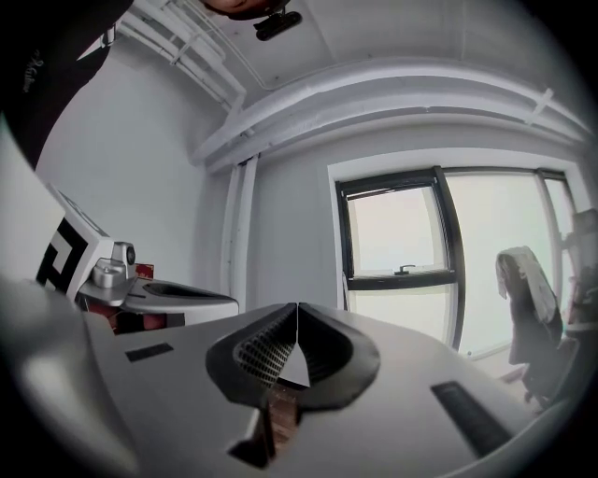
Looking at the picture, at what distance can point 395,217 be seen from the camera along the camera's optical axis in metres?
1.060

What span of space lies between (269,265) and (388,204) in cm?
113.2

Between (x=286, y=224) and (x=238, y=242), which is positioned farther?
(x=286, y=224)

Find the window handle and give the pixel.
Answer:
[403,271]

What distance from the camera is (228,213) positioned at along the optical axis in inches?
43.39

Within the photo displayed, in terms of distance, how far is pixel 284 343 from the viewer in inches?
3.20

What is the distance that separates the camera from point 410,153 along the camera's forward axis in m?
0.777

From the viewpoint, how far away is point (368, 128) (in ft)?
2.847

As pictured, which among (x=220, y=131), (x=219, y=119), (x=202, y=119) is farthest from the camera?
(x=219, y=119)

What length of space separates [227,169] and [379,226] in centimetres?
151.8

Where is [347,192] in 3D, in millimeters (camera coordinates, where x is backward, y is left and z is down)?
(-1193, -425, -398)

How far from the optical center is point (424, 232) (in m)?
0.934

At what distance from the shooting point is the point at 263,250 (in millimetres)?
1160

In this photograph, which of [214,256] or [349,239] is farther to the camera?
[214,256]

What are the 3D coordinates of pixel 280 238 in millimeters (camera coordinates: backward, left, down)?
(-1099, 145, 9)

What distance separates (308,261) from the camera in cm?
96.3

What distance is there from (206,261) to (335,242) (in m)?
1.156

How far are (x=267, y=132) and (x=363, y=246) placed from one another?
1192 millimetres

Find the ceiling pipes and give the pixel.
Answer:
(374, 102)
